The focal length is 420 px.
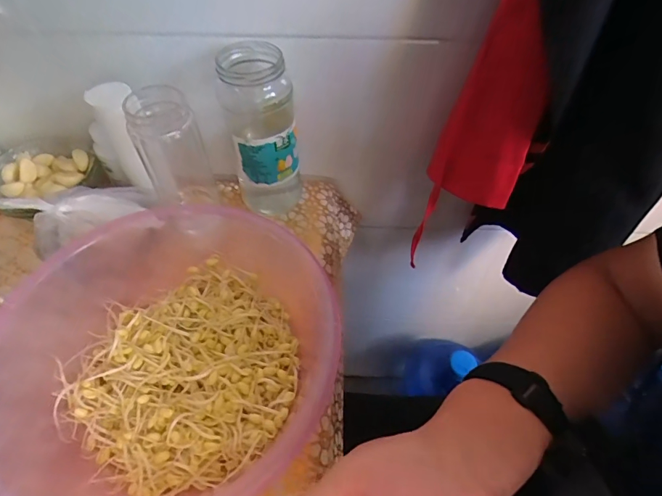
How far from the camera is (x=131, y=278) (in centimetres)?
47.7

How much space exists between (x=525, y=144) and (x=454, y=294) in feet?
1.458

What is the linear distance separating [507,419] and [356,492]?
0.346ft

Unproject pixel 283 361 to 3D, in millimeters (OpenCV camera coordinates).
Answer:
(-45, 107, 390)

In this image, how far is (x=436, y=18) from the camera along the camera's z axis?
1.448ft

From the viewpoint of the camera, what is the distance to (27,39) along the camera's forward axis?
45.4 cm

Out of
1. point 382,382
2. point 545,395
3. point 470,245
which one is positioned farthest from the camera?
point 382,382

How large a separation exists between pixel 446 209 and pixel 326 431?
0.370 meters

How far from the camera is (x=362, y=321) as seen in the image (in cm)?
90.5

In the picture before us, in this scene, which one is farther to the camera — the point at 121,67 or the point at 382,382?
the point at 382,382

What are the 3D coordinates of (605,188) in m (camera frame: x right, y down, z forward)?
(0.285, -0.062, 0.431)

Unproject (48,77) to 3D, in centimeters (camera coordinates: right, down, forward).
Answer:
(-32.6, -19.7, 48.0)

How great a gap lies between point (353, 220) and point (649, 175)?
351 millimetres

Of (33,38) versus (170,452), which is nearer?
(170,452)

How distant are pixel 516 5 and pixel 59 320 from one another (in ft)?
1.771

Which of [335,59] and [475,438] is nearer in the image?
[475,438]

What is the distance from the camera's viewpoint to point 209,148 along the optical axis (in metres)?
0.539

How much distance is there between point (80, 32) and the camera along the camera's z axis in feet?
1.458

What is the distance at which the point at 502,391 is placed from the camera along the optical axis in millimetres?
277

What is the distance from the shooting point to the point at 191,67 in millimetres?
449

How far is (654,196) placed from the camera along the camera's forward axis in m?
0.419

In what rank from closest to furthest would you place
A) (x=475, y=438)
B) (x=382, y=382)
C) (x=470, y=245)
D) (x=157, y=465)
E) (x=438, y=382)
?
(x=475, y=438)
(x=157, y=465)
(x=470, y=245)
(x=438, y=382)
(x=382, y=382)

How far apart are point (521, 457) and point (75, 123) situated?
57.2 cm
